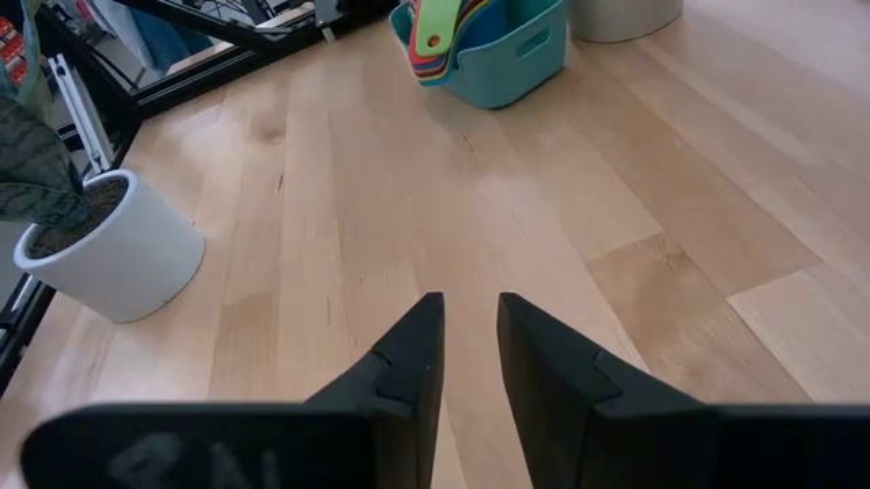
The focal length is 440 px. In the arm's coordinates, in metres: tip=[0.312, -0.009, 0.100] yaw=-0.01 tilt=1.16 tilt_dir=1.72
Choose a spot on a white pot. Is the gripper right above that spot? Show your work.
White pot: at (110, 251)
Where the gripper would land: (544, 463)
Offset right in the image ≈ -0.254 m
Offset up in the image ≈ 0.139 m
Image right, in the arm's axes = (cos(yaw), sin(yaw)) = (cos(-0.01), sin(-0.01)) = (1.000, -0.010)
Image up, in the arm's axes = (-sin(yaw), cos(yaw)) = (0.010, 1.000)
Move = offset right * image right + offset up * image up = -0.254 * (1.000, -0.010) + 0.139 * (0.010, 1.000) = (-0.253, 0.142) m
Goal = tip + move = (0.312, -0.009) + (-0.253, 0.142) = (0.059, 0.133) m
Length of the move = sqrt((-0.253)^2 + 0.142^2) = 0.290 m
Lined up (within 0.02 m)? 0.290 >= 0.02, so no
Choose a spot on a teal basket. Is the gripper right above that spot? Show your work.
Teal basket: at (514, 67)
Where the gripper would land: (544, 463)
Offset right in the image ≈ 0.030 m (measured in the arm's xy plane; from this camera angle, the point appears left of the landing spot)
Offset up in the image ≈ 0.266 m
Image right, in the arm's axes = (cos(yaw), sin(yaw)) = (cos(-0.01), sin(-0.01)) = (1.000, -0.010)
Image up, in the arm's axes = (-sin(yaw), cos(yaw)) = (0.010, 1.000)
Move = offset right * image right + offset up * image up = 0.030 * (1.000, -0.010) + 0.266 * (0.010, 1.000) = (0.033, 0.266) m
Goal = tip + move = (0.312, -0.009) + (0.033, 0.266) = (0.345, 0.257) m
Length of the move = sqrt(0.033^2 + 0.266^2) = 0.268 m
Lined up (within 0.02 m)? 0.268 >= 0.02, so no
